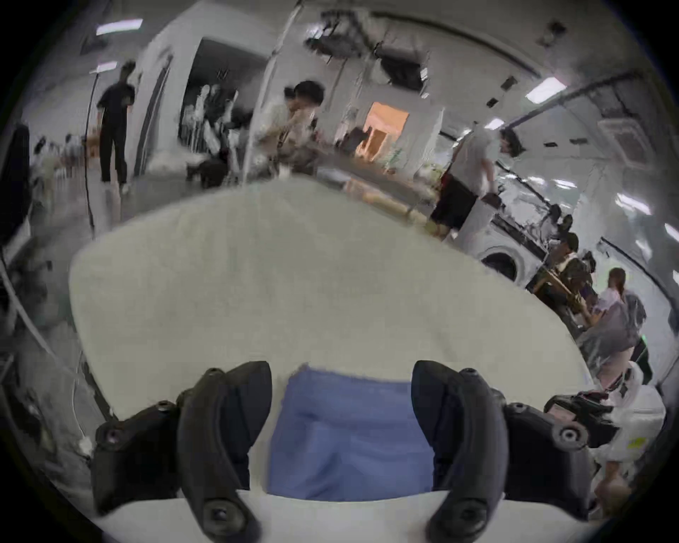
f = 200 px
[request] Which sits closer to the camera, point (382, 110) or point (424, 333), in this frame?
[reply] point (424, 333)
[request] Point (334, 255) — depth? [metres] Leave out the unit.
[reply] 0.461
[request] What's the 3D distance point (334, 255) to point (424, 333)? [metres] Leave out the unit.
[reply] 0.258
[request] Okay, point (180, 340) versus point (256, 214): which one's closer to the camera?
[reply] point (180, 340)
[request] How far is point (216, 363) away from point (486, 331)? [metres] Leave out the unit.
[reply] 0.580
